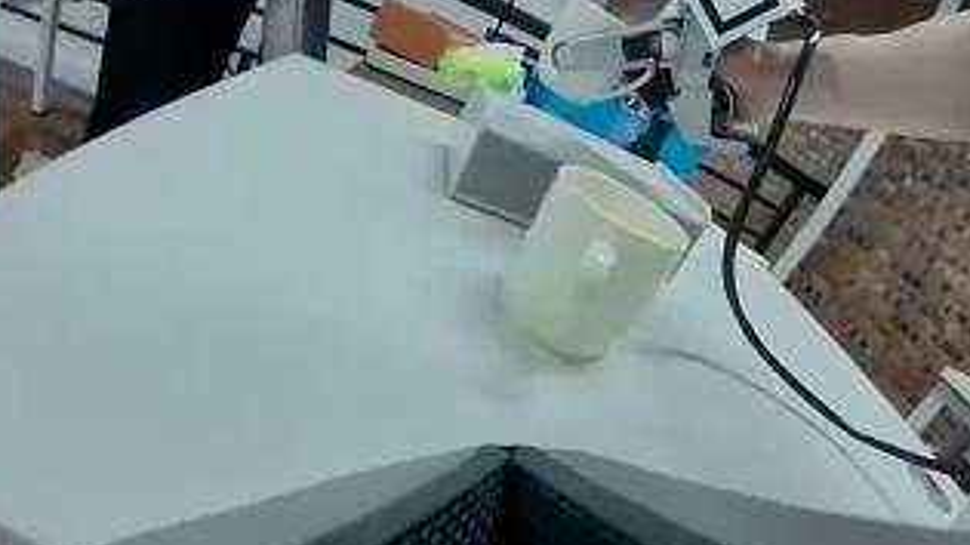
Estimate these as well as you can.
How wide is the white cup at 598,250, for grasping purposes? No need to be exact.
7 centimeters
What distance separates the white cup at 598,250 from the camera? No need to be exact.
Approximately 23 centimeters.
